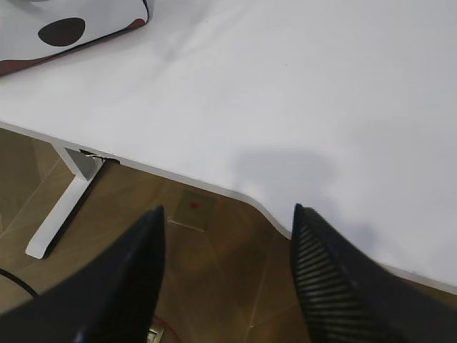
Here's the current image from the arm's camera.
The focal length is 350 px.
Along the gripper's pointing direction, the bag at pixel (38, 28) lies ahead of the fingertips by 36.1 centimeters.
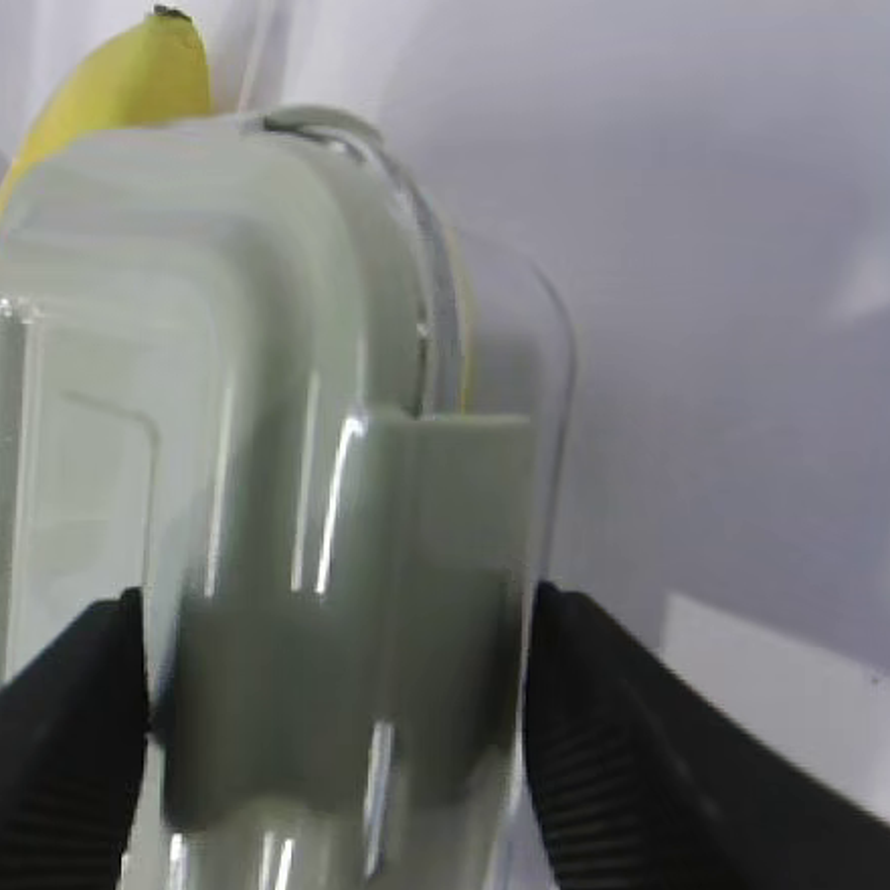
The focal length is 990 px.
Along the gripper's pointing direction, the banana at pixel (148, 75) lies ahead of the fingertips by 11.1 centimeters.
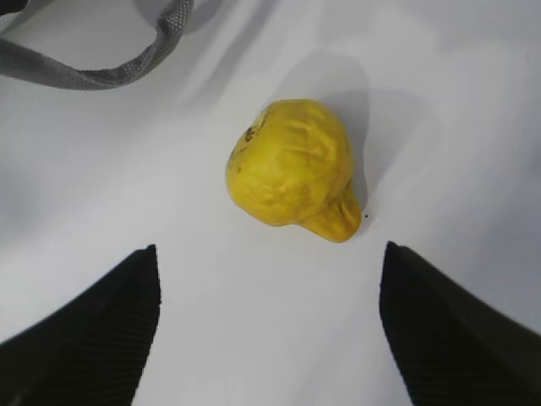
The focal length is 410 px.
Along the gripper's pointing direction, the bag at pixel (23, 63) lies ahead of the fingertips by 10.8 centimeters.
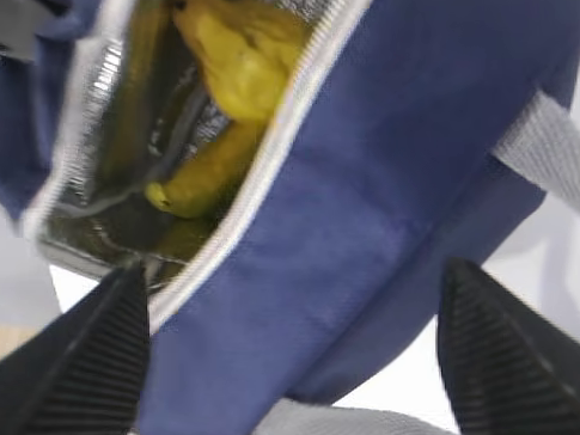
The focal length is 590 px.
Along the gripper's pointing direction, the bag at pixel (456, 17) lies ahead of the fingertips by 3.4 centimeters.
